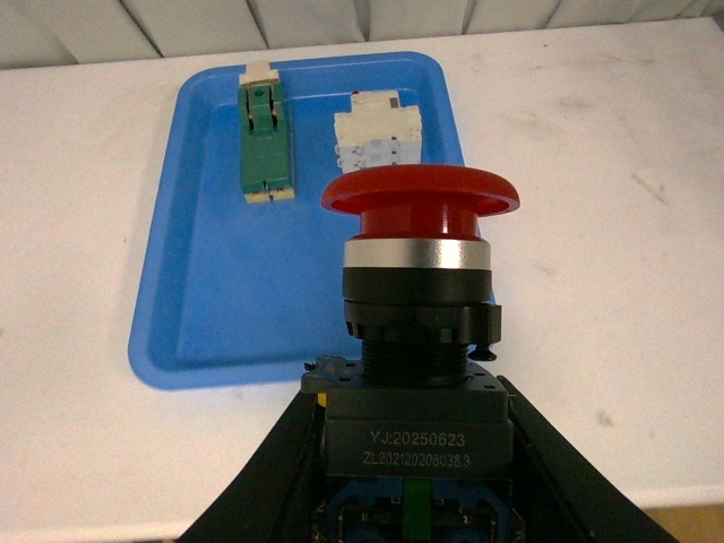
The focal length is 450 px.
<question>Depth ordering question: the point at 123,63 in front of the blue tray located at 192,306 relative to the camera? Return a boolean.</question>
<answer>false</answer>
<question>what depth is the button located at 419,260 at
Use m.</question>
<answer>0.077 m</answer>
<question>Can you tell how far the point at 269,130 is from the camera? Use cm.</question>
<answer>40.0 cm</answer>
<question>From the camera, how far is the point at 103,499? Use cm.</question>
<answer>29.8 cm</answer>
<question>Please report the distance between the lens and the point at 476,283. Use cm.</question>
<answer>8.0 cm</answer>
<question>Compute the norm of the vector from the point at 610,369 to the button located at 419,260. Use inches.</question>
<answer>12.1 in</answer>
